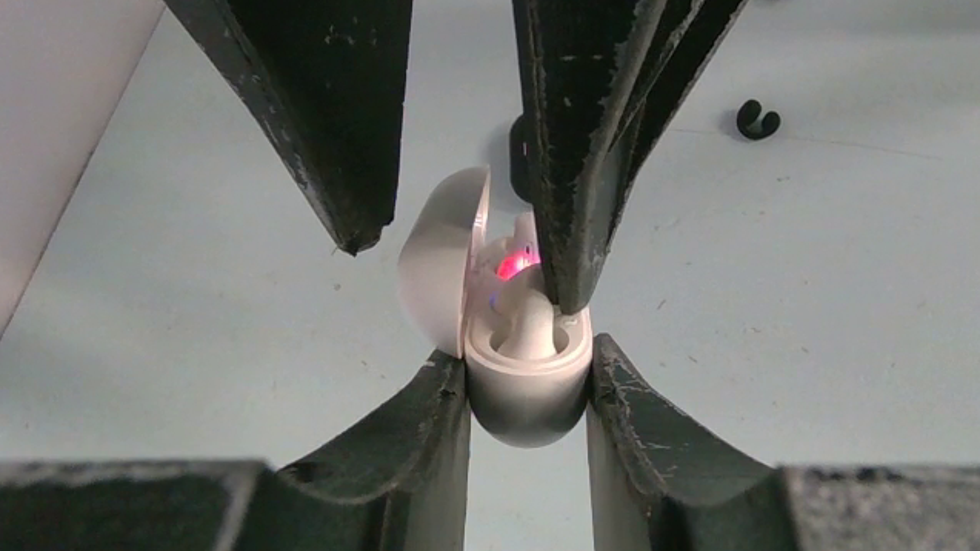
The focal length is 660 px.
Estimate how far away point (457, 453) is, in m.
0.094
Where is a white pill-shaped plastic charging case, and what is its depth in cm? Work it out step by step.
Position in the image: (473, 296)
Endpoints: (427, 202), (576, 423)
Size in the image = sqrt((576 - 427)**2 + (423 - 202)**2) = 267 px
Physical size ~ 5.4 cm
Depth = focal length * physical size / size in the image = 660 * 5.4 / 267 = 13.3 cm
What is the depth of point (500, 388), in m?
0.119
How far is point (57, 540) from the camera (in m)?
0.032
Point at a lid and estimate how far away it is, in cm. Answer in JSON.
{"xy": [445, 239], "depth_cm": 13.0}
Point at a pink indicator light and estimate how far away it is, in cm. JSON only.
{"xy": [522, 259], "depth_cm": 13.3}
